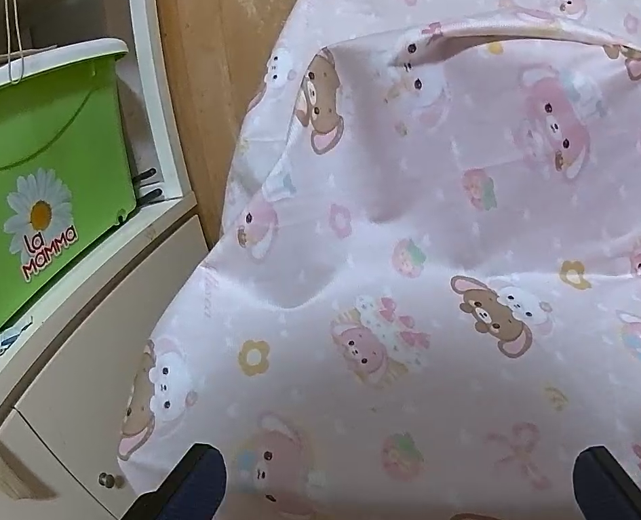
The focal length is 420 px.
point (475, 315) distance from viewpoint (m) = 0.29
direct distance point (600, 402)–point (112, 158) (m) = 0.64
point (345, 326) behind point (304, 513) (depth) (m) = 0.12
